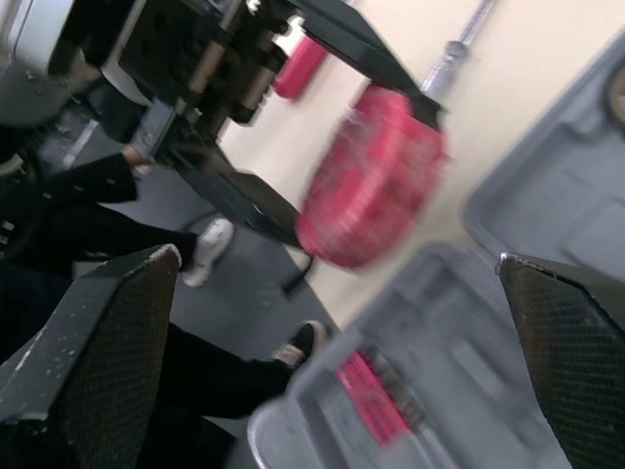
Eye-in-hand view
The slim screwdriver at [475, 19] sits 0.28 metres from the camera.
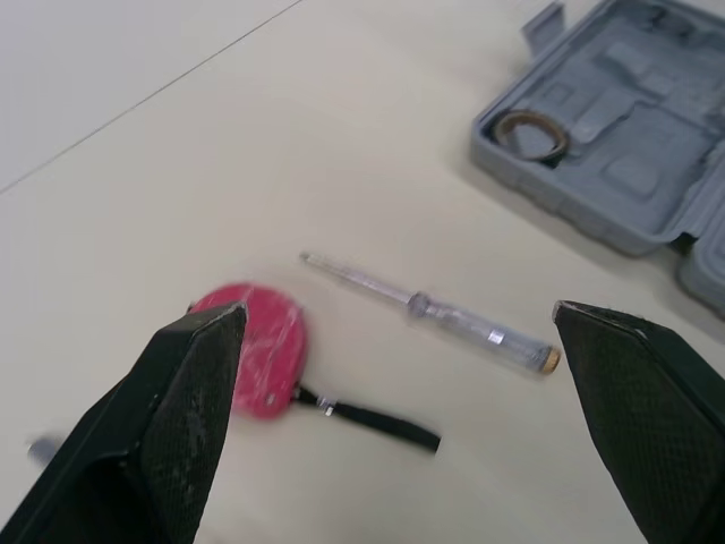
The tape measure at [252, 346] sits 0.19 metres from the camera.
